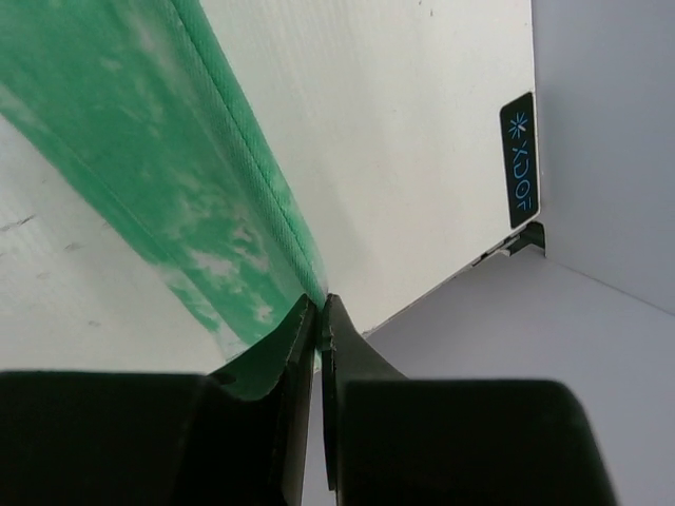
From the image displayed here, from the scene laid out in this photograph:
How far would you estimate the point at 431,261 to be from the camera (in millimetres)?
325

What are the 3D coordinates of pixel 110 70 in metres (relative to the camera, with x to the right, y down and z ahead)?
(-0.097, -0.080, 0.173)

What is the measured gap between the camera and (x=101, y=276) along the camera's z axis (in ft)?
0.694

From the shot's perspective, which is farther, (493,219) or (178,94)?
(493,219)

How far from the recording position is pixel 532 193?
351 mm

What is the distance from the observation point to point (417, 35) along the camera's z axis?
24.2 cm

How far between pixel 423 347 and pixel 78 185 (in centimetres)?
28.7

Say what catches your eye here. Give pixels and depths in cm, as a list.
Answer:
- small dark label (518, 158): 32.3 cm

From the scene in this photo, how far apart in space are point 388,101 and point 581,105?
148 mm

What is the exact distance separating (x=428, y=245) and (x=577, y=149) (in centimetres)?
13.5

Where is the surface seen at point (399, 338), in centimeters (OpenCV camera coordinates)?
(5.6, 7.3, 38.0)

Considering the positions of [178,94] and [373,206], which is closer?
[178,94]

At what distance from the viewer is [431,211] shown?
0.994ft

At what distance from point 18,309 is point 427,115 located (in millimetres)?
254

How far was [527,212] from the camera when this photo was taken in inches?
14.08

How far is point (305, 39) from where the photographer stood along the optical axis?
21.3cm

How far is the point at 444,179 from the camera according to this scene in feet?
0.972

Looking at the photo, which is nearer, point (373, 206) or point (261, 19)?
point (261, 19)
